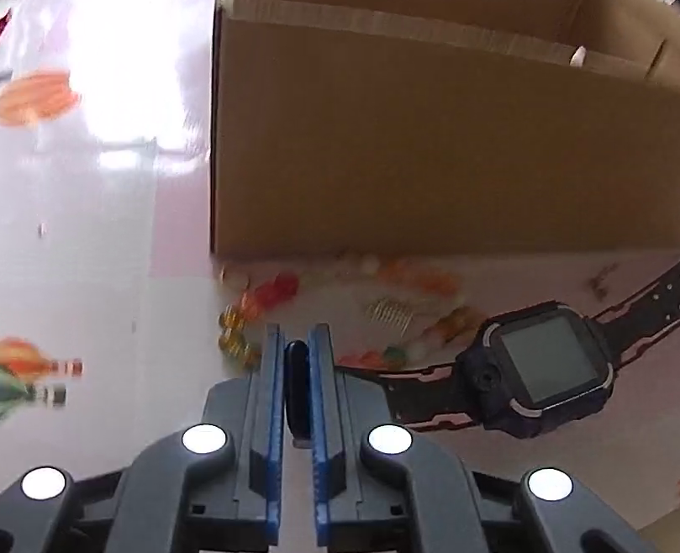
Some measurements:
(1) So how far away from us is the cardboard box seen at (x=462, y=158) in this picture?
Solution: 18.4 cm.
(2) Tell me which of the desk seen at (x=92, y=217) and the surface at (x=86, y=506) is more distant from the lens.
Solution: The desk seen at (x=92, y=217).
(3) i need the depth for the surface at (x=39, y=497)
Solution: 6.5 cm.
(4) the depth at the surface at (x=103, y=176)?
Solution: 23.1 cm.
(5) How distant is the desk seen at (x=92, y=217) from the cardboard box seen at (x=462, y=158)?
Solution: 16.3 cm.
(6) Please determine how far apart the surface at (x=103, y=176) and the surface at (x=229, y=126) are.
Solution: 10.9 cm.
